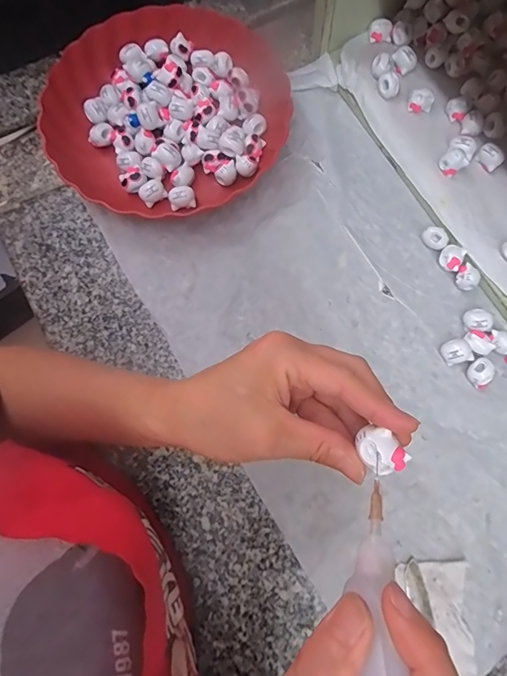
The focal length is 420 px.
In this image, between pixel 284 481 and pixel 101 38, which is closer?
pixel 284 481

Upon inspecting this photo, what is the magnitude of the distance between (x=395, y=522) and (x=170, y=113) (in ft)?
1.483

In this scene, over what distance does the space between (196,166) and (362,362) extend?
0.296 meters

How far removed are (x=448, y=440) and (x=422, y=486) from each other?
4.6cm

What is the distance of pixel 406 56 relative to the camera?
0.416 meters

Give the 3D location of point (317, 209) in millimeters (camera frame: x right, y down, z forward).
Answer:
(67, -135, 422)

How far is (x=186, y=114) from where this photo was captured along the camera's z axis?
43.0 cm

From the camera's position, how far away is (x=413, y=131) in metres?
0.421

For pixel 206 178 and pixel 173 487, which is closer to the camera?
pixel 173 487

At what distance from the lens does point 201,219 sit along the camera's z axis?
16.98 inches

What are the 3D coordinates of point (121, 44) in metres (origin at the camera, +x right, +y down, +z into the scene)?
(-0.145, -0.326, 0.441)

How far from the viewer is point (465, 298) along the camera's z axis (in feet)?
1.326

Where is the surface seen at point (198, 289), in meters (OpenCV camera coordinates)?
(-0.054, -0.051, 0.420)

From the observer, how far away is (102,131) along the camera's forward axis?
17.06 inches

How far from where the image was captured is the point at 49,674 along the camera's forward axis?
0.639 feet

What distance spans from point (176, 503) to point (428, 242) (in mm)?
340

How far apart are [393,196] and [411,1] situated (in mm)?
220

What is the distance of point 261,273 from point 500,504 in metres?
0.297

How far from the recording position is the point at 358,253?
1.361 ft

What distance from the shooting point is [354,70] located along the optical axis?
1.391ft

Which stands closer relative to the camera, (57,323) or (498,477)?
(498,477)
